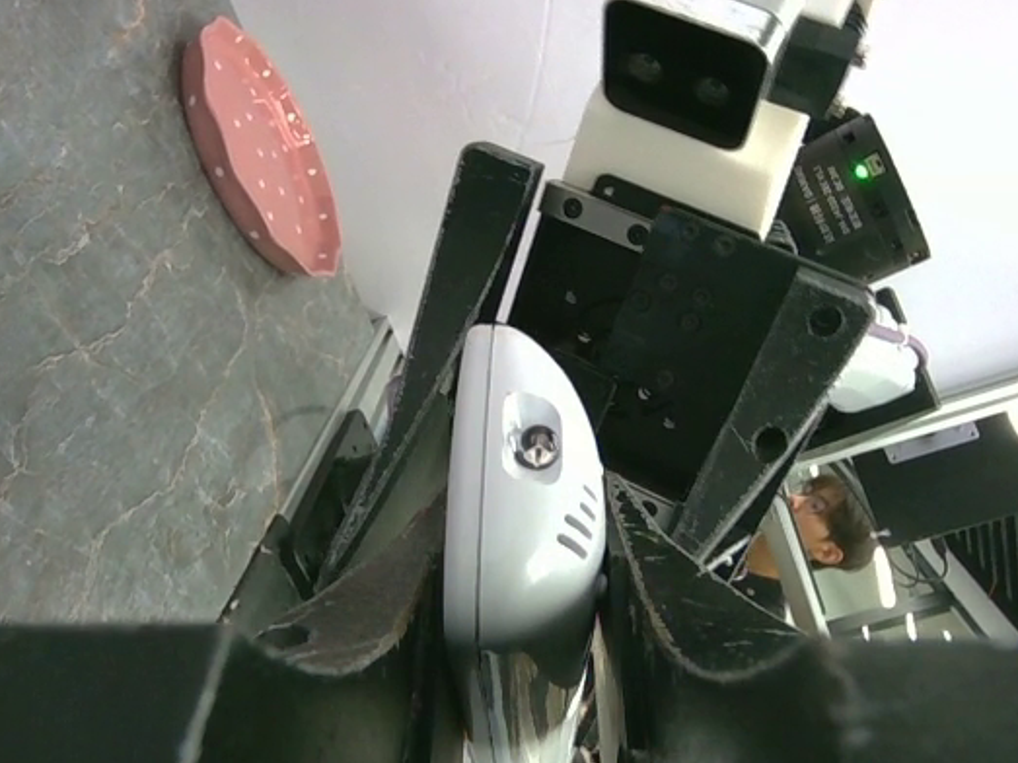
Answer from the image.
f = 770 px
Q: distance from camera to the dark labelled battery at (847, 213)? Use mm. Roughly is fine.
A: The dark labelled battery at (847, 213) sits about 258 mm away.
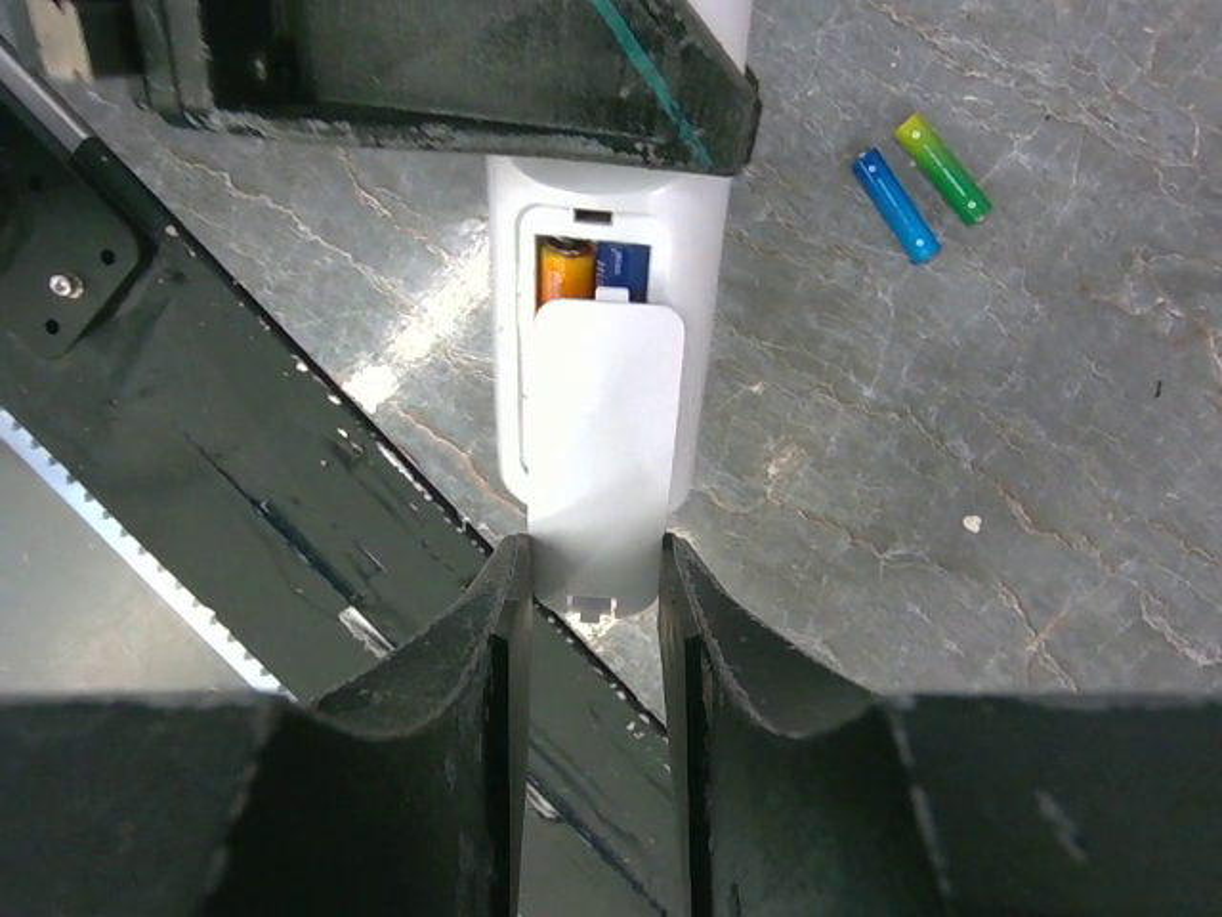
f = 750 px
Q: distance from camera to the blue battery at (621, 266)? Use mm. Roughly is fine.
A: The blue battery at (621, 266) sits about 132 mm away.
